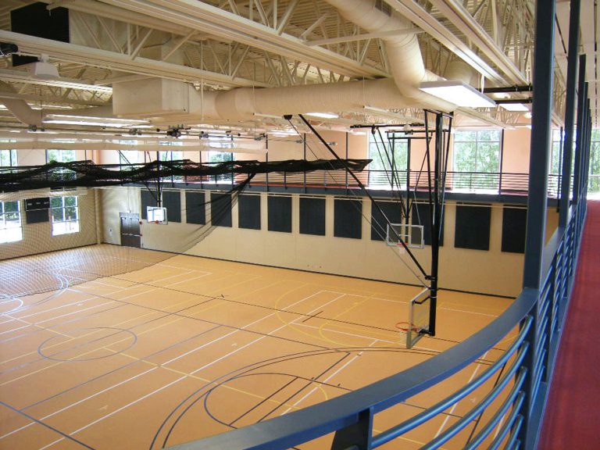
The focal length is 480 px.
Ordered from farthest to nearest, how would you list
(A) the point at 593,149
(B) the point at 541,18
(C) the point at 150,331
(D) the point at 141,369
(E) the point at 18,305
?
(A) the point at 593,149 → (E) the point at 18,305 → (C) the point at 150,331 → (D) the point at 141,369 → (B) the point at 541,18

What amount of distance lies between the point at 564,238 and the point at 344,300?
13.5 m

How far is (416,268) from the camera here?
1944cm

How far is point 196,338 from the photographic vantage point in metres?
14.0

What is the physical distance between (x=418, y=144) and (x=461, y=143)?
2.20 meters

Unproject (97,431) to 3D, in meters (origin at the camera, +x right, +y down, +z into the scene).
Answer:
(-3.84, 3.92, 9.14)

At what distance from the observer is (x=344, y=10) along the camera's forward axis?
16.5 ft

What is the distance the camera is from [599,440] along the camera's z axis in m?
2.26

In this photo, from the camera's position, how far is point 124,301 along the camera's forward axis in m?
17.9

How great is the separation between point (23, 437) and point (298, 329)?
25.1 ft

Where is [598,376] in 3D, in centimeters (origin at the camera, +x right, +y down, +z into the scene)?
(185, 94, 298)

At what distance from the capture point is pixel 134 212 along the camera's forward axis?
93.4ft

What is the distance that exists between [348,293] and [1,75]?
44.5 feet

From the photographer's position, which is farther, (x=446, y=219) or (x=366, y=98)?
(x=446, y=219)

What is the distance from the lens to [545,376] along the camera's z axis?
9.93 ft

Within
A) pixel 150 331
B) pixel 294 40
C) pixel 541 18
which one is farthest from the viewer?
pixel 150 331

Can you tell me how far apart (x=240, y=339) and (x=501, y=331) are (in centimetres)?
1263

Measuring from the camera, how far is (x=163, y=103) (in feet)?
31.7

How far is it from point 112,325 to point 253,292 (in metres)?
5.58

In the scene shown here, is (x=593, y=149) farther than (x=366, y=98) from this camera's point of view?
Yes

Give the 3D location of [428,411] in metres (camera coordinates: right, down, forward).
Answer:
(0.34, 0.49, 1.26)

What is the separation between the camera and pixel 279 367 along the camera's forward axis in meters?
11.8

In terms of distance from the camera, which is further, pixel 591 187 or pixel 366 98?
pixel 591 187
